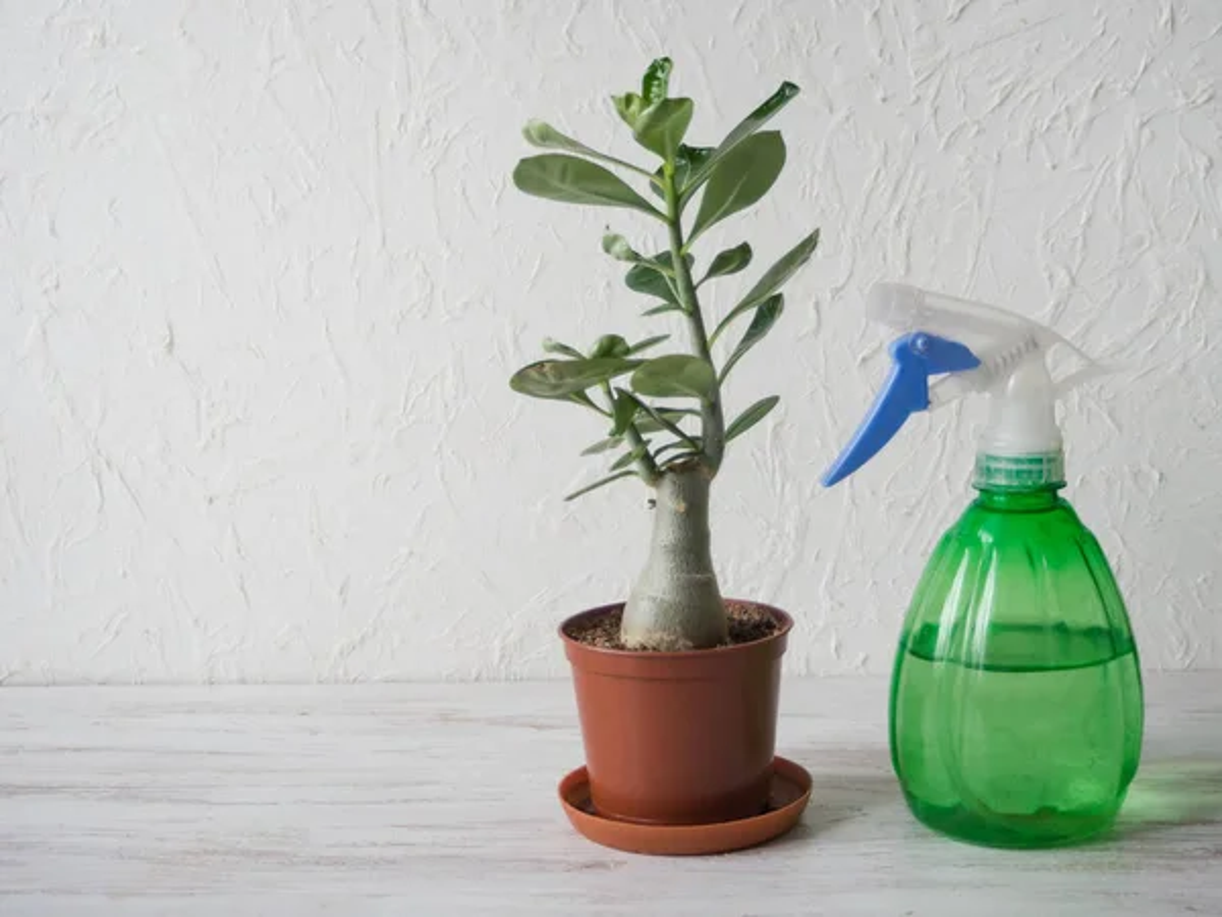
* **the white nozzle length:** 9.7 centimeters.
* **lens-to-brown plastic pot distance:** 79.8 centimeters.
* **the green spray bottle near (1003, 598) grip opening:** 8.0 centimeters.
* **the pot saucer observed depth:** 80.0 centimeters.
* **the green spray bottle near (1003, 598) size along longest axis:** 21.6 centimeters.
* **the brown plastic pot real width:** 7.6 centimeters.
